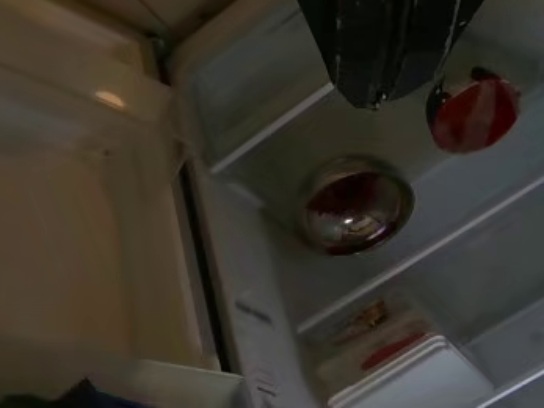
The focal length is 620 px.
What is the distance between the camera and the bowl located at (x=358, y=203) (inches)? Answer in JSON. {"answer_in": 32.9}
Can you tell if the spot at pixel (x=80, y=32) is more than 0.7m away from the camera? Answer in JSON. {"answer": true}
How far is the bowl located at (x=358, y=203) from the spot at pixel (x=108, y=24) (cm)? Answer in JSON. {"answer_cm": 43.3}
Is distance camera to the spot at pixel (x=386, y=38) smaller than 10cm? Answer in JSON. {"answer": true}
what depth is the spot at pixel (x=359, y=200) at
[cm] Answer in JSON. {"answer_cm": 83.3}
